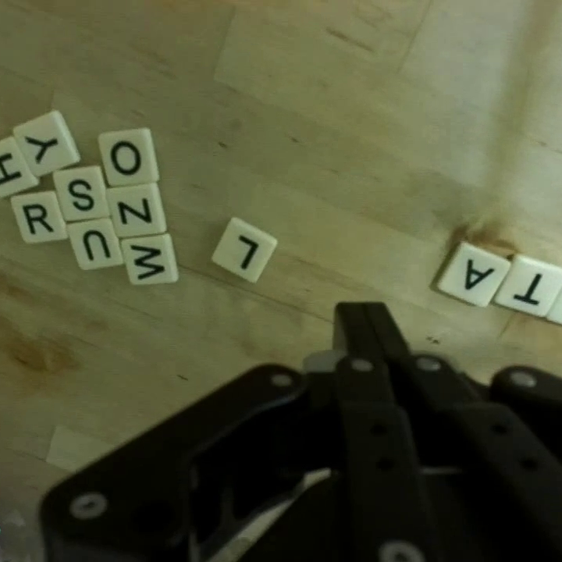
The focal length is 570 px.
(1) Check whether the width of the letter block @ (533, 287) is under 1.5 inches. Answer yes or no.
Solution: yes
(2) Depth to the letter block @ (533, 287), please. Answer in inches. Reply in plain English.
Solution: From the lens, the letter block @ (533, 287) is about 7.8 inches away.
